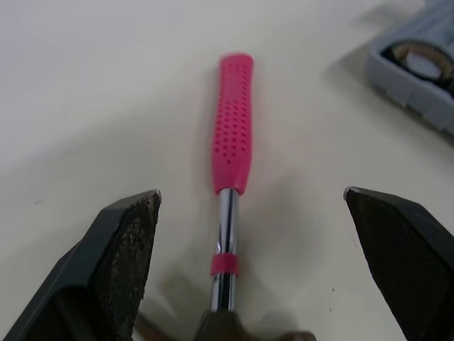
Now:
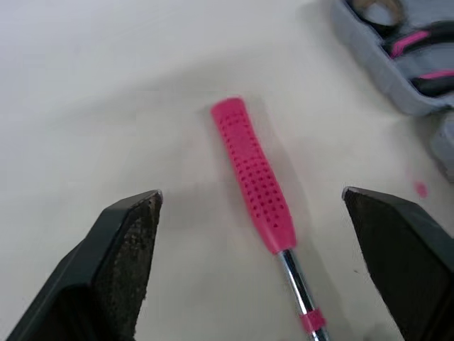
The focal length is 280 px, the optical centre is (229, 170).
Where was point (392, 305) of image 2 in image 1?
on the gripper
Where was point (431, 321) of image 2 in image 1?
on the gripper
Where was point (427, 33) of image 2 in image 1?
out of view
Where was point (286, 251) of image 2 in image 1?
moved
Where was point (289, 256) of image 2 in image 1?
moved
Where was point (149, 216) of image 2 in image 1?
on the gripper
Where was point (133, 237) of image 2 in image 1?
on the gripper
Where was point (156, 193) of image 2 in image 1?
on the gripper
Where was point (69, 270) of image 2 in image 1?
on the gripper
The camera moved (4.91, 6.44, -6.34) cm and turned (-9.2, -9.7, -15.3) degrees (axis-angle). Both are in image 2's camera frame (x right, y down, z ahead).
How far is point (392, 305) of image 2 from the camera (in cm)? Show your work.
Same point in image 1: it moves with the camera, so can't triangulate
Depth by eye: about 7.3 cm
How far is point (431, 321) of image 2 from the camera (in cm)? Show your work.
Same point in image 1: it moves with the camera, so can't triangulate
Depth by eye: about 6.0 cm
